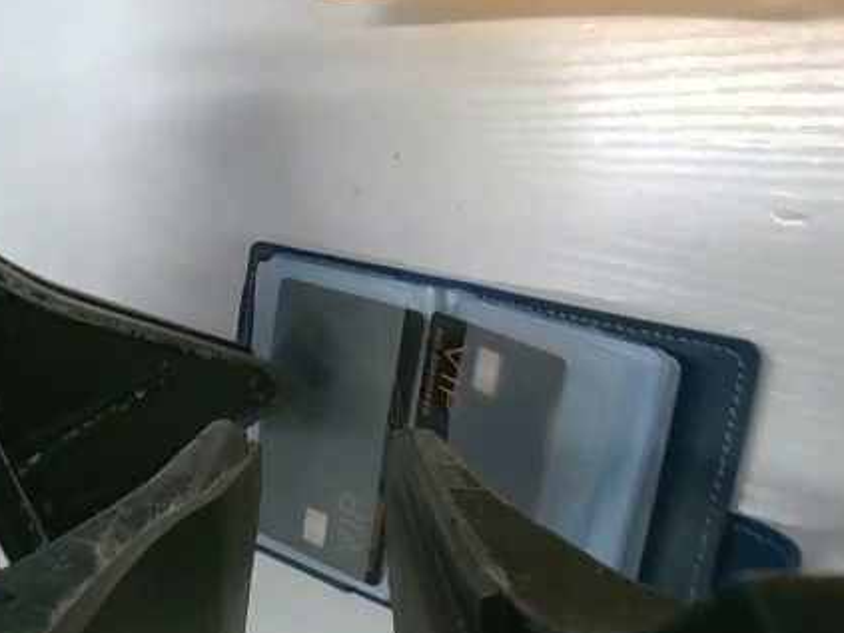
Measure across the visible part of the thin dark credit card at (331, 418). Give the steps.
True span ≈ 8.5 cm
Edge pixels: (307, 553), (354, 295)
Span in pixels = √((354 − 307)² + (553 − 295)²) = 262 px
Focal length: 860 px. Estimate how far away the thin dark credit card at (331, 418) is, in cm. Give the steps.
Depth = focal length × true span / span in pixels = 860 × 8.5 / 262 = 27.9 cm
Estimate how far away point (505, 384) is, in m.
0.223
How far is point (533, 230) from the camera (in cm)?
22.8
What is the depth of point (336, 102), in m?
0.264
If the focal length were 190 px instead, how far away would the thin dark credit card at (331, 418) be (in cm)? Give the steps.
Depth = focal length × true span / span in pixels = 190 × 8.5 / 262 = 6.2 cm
